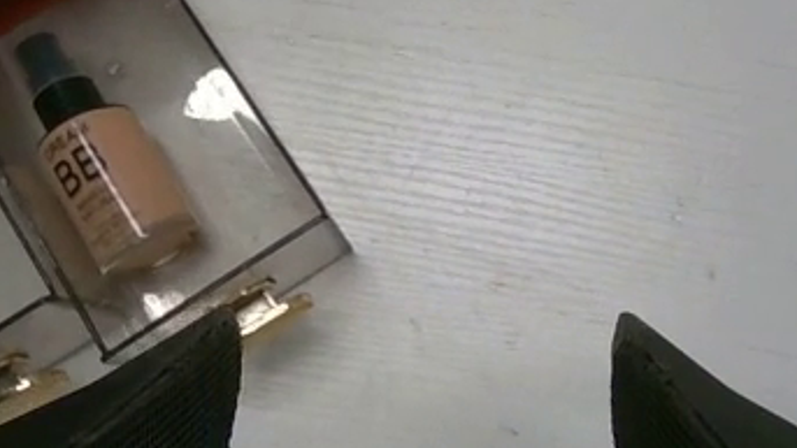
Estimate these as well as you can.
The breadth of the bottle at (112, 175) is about 3.5 centimetres.
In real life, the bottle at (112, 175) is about 9.4 centimetres long.
